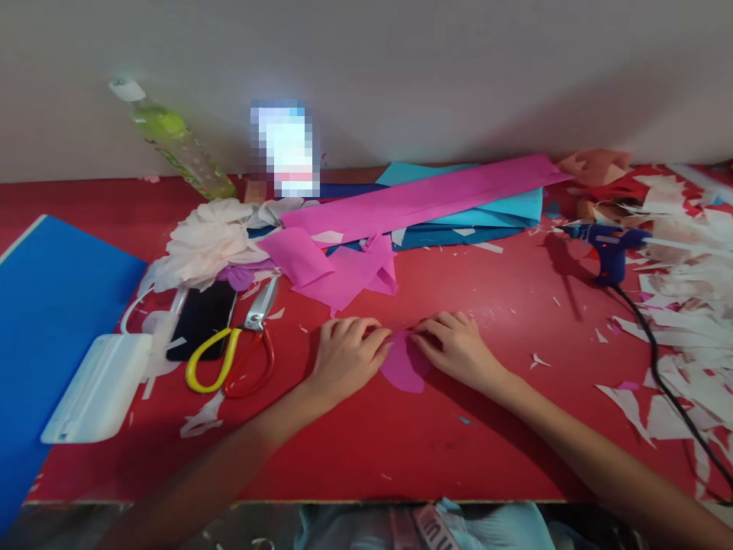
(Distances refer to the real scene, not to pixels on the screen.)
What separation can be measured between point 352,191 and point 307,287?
234 mm

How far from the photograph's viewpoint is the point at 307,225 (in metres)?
0.403

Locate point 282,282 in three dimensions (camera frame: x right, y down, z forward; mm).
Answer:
(-133, 16, 376)

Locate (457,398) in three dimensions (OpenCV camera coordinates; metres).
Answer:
(0.109, 0.197, 0.286)

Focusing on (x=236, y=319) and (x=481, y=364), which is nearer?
(x=481, y=364)

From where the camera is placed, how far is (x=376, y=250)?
382 mm

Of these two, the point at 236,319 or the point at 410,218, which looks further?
the point at 410,218

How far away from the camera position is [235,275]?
36.8 centimetres

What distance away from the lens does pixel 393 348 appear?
317 mm

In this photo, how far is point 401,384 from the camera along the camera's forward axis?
0.296m

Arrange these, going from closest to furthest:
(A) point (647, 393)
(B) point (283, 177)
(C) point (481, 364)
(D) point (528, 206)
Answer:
(C) point (481, 364) → (A) point (647, 393) → (D) point (528, 206) → (B) point (283, 177)

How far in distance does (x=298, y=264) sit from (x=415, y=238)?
20.1cm

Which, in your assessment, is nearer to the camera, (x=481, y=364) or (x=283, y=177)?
(x=481, y=364)

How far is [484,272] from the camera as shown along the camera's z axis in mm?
382

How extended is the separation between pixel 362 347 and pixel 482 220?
0.337 meters

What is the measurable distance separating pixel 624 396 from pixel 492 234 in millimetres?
328

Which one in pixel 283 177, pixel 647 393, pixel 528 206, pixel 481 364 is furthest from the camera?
pixel 283 177

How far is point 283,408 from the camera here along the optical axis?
0.247m

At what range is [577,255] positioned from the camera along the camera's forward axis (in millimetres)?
400

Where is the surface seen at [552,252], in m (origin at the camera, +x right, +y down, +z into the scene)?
(0.308, -0.049, 0.402)

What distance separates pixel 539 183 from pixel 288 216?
1.406 feet

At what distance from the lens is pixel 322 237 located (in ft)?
1.288

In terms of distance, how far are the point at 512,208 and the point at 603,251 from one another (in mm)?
151
